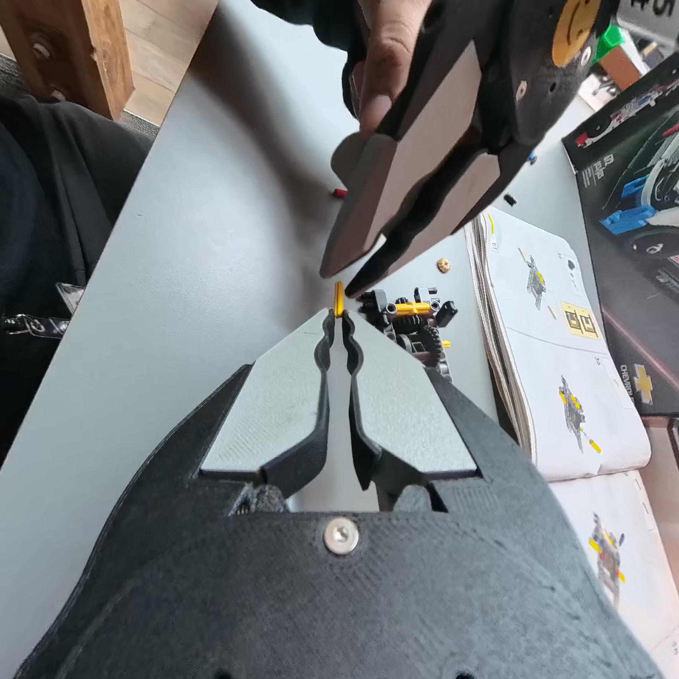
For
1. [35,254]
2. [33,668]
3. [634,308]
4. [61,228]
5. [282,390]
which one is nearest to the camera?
[33,668]

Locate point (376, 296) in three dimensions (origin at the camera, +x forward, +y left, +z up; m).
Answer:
(0.190, -0.025, 0.028)

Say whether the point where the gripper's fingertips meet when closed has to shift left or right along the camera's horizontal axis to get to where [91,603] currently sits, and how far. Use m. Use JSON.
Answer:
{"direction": "left", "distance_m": 0.039}

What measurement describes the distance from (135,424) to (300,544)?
108 mm

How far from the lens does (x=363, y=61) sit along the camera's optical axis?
6.21 inches

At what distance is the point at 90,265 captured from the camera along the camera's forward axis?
0.216 meters

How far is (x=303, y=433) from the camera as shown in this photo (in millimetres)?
72

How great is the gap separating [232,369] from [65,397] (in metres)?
0.064

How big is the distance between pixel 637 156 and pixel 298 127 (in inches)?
18.44

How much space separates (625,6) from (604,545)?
336 mm

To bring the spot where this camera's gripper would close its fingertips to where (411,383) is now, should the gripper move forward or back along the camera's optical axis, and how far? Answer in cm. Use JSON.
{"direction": "back", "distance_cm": 6.3}

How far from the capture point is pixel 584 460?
23.4 cm

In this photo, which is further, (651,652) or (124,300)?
(651,652)

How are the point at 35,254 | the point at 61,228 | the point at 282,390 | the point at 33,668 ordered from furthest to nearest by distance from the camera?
the point at 61,228
the point at 35,254
the point at 282,390
the point at 33,668

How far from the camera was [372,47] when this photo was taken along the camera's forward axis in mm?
127

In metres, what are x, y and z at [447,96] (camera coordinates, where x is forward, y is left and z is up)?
(0.109, -0.041, 0.093)

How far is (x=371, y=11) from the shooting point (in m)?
0.132

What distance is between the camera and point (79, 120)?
0.824 feet

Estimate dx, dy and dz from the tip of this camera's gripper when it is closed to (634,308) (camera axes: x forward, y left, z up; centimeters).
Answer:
(17.8, -34.4, 2.2)

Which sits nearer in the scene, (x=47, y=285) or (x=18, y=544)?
(x=18, y=544)

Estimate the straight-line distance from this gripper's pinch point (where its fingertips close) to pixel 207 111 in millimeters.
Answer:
156

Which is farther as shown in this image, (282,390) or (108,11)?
(108,11)

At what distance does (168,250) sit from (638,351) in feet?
1.496

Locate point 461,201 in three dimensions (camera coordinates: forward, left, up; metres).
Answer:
(0.148, -0.063, 0.072)

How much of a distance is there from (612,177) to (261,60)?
480 mm

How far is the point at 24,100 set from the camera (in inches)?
9.20

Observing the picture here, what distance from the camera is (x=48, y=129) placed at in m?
0.229
